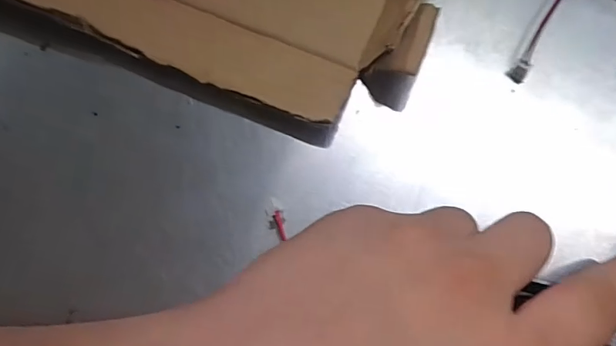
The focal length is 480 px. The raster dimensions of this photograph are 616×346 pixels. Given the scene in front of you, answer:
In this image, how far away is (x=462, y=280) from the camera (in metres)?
0.129

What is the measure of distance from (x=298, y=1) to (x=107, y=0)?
0.086 metres

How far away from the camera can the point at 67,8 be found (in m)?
0.221

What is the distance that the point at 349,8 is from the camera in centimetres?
22.5

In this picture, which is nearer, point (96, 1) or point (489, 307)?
point (489, 307)

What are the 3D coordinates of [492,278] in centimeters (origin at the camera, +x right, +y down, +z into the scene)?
(5.3, 3.0, 13.2)

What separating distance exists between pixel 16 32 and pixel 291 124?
13.5cm

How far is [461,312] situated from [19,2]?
0.731 feet

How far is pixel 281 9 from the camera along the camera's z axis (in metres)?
0.226

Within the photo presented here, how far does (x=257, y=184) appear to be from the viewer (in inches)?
18.49

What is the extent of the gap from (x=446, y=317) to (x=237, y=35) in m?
0.155

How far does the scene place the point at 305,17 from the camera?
225mm

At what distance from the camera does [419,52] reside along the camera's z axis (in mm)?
195

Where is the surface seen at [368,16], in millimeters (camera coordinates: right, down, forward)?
(29, -75, 223)

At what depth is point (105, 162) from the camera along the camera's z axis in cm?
44.7

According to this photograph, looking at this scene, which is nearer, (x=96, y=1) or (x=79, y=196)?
(x=96, y=1)

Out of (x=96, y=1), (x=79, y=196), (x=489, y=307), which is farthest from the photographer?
(x=79, y=196)

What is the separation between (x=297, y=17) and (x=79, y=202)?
297mm

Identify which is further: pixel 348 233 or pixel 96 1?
pixel 96 1

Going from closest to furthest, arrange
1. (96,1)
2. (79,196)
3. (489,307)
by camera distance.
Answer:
(489,307) → (96,1) → (79,196)

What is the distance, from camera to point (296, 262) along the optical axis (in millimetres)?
141

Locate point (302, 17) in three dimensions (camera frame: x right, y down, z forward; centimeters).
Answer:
(-0.2, -7.4, 22.5)

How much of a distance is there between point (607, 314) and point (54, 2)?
25.0cm
